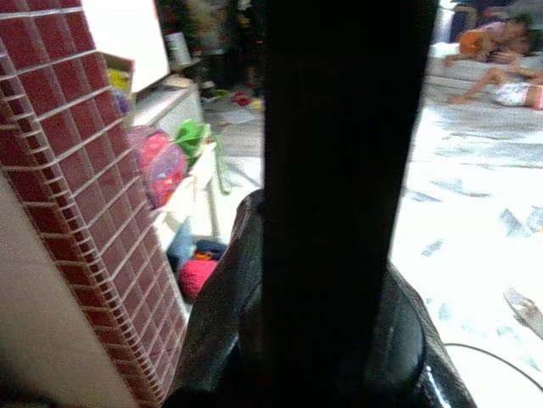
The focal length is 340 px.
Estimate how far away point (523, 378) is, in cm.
81.3
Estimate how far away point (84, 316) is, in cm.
57.6
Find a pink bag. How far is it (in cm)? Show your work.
Position in the image: (163, 161)
Endpoints: (149, 127), (172, 193)
Apparent size = sqrt((172 - 149)^2 + (193 - 127)^2) = 70 px
Real size ≈ 17.6 cm
Depth = focal length * real size / apparent size = 340 * 17.6 / 70 = 85.5 cm
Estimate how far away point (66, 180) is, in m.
0.44
